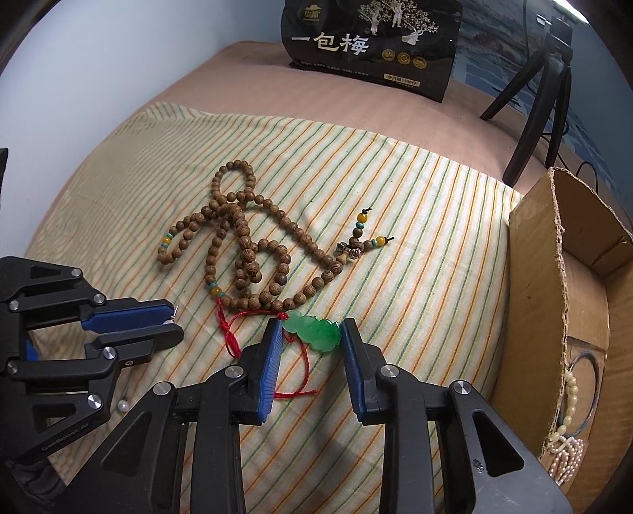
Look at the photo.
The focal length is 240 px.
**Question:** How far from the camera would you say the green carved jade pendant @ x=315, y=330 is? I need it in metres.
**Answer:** about 0.119 metres

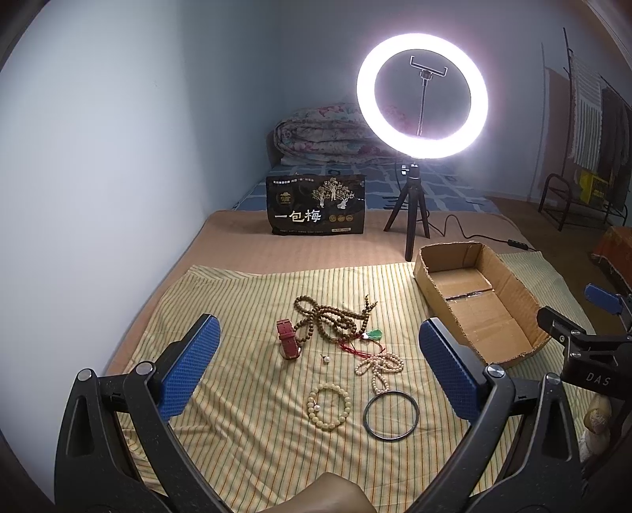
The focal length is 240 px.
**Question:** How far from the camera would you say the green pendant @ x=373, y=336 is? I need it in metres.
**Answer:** about 0.342 metres

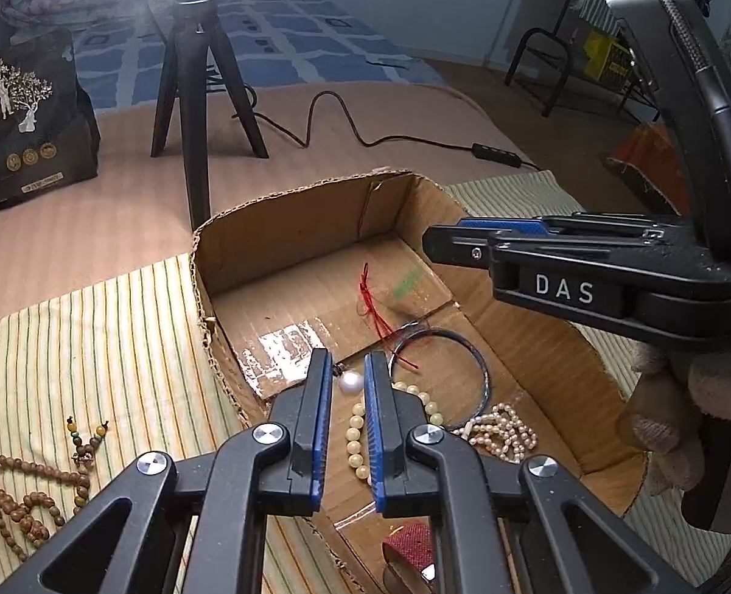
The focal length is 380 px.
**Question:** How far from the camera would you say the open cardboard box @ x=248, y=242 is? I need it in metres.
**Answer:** about 0.215 metres

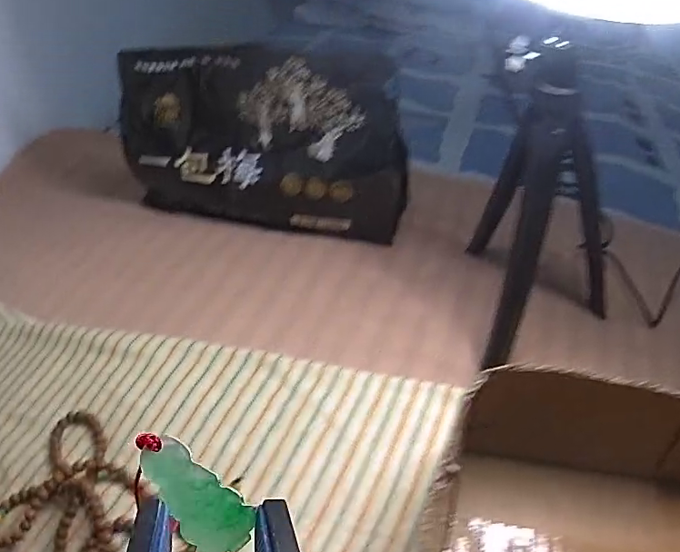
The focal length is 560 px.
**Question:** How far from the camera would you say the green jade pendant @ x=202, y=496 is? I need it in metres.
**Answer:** about 0.110 metres

